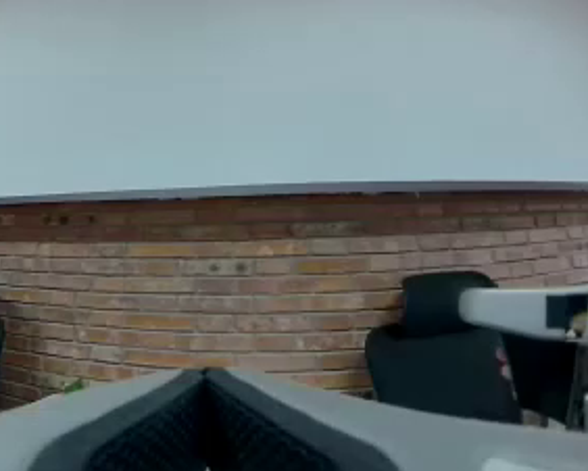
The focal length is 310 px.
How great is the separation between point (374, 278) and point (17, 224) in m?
1.275

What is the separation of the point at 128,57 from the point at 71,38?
1.026 ft

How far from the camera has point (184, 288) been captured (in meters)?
0.923

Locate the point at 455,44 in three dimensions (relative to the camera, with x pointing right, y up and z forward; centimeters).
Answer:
(64.0, 69.2, 106.9)

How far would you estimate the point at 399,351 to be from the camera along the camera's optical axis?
85.4cm

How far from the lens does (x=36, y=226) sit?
0.878 meters

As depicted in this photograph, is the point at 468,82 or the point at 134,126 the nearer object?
the point at 134,126

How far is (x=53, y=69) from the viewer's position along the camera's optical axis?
0.861 meters

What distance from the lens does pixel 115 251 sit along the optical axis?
2.987ft

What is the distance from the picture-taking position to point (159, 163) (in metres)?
0.850

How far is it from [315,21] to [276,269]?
2.900ft

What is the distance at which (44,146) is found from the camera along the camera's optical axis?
0.804 m

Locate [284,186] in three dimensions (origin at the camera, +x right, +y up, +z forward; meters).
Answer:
(-0.025, 0.141, 0.907)

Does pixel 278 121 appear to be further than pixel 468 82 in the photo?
No

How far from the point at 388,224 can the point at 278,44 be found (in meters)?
0.705

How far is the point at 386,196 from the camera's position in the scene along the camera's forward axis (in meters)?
1.079

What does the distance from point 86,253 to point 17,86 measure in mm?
746

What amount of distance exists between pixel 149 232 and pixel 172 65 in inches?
22.83

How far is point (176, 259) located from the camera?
0.936 m

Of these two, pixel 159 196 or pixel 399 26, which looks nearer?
pixel 159 196

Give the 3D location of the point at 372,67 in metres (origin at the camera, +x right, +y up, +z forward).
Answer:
(0.282, 0.554, 1.003)
